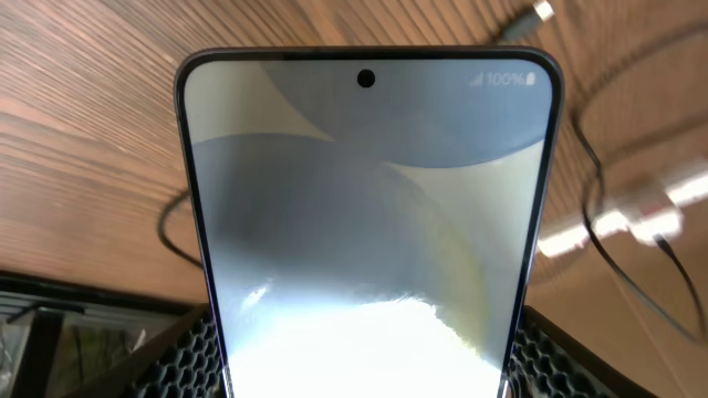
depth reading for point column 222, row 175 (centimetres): 8
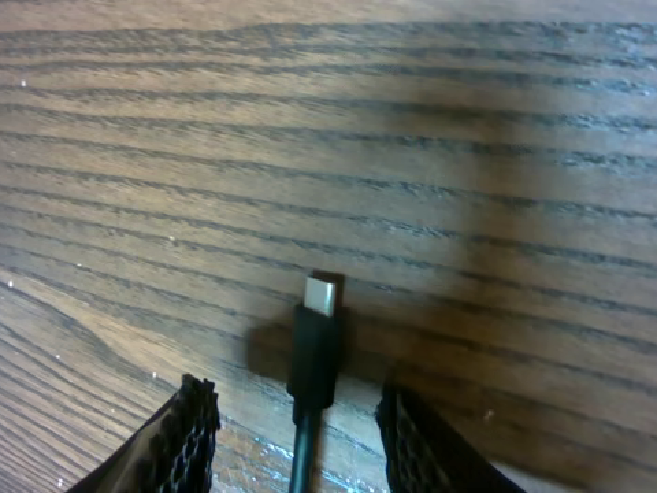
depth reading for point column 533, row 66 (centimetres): 8
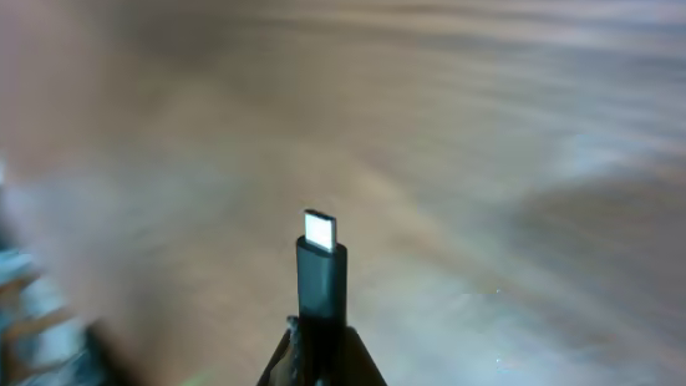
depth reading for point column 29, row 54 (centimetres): 48
